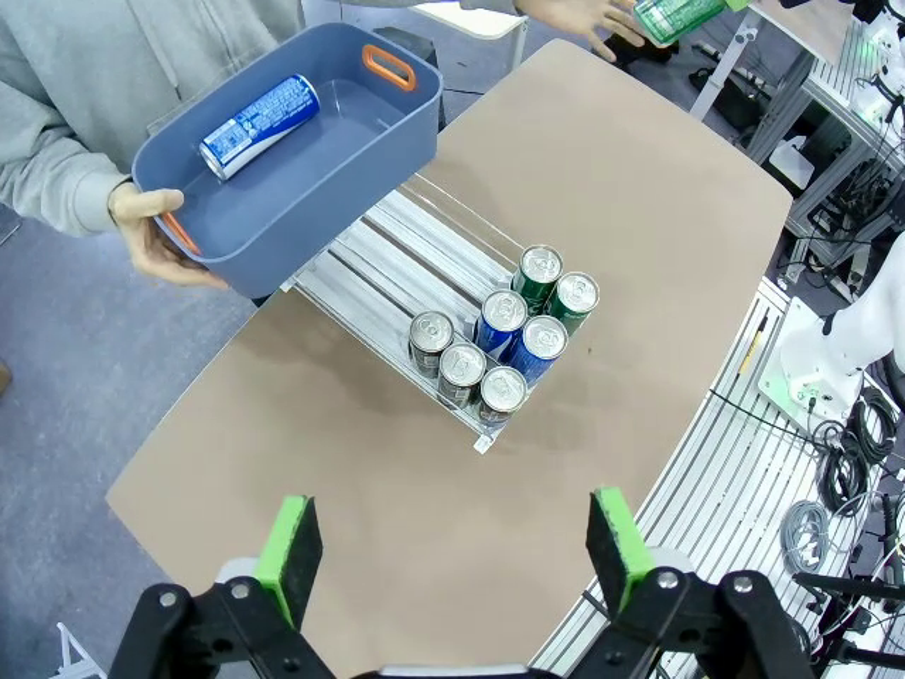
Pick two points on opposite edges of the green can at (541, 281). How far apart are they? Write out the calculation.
Real size ≈ 4.5 cm
Opposite edges: (519, 270), (553, 287)
Size in pixels = √((553 − 519)² + (287 − 270)²) = 38 px
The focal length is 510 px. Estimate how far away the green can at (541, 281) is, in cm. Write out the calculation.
Depth = focal length × real size / size in pixels = 510 × 4.5 / 38 = 60.4 cm
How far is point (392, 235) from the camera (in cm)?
74.2
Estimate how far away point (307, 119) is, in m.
0.538
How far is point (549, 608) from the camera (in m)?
0.595
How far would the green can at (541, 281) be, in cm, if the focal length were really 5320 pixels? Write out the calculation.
Depth = focal length × real size / size in pixels = 5320 × 4.5 / 38 = 630.0 cm
